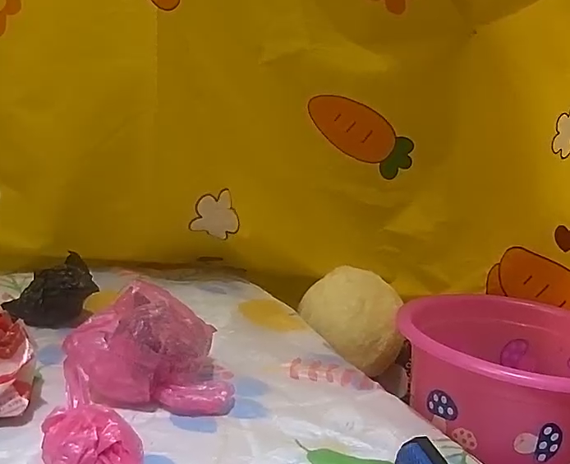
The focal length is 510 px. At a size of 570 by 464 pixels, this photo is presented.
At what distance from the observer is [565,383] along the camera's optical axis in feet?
1.00

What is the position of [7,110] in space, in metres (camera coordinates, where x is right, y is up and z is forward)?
(-0.316, 0.154, 0.524)

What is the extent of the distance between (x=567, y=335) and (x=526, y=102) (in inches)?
12.63

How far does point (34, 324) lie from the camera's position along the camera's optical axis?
1.613ft

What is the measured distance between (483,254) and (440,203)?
10.4 centimetres

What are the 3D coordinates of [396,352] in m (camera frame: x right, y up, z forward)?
(0.145, -0.148, 0.627)

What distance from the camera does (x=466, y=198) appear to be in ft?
2.41

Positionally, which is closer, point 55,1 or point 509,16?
point 55,1

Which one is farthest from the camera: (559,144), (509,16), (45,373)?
(509,16)

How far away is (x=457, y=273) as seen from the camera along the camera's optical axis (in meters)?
0.75

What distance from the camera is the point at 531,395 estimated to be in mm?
324

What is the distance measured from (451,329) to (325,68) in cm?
38.1

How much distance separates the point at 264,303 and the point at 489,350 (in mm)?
268

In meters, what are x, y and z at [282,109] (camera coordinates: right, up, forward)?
(0.001, 0.168, 0.685)

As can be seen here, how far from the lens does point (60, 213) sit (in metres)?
0.56

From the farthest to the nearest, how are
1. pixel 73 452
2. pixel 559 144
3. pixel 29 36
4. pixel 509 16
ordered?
pixel 509 16, pixel 559 144, pixel 29 36, pixel 73 452

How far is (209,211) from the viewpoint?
1.935 feet

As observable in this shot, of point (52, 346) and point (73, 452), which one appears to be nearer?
point (73, 452)

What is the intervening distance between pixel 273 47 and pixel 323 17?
0.08m

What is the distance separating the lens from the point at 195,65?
21.68 inches

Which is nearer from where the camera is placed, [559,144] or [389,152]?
[559,144]

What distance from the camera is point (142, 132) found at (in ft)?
1.75

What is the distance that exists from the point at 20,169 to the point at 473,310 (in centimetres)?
54.6
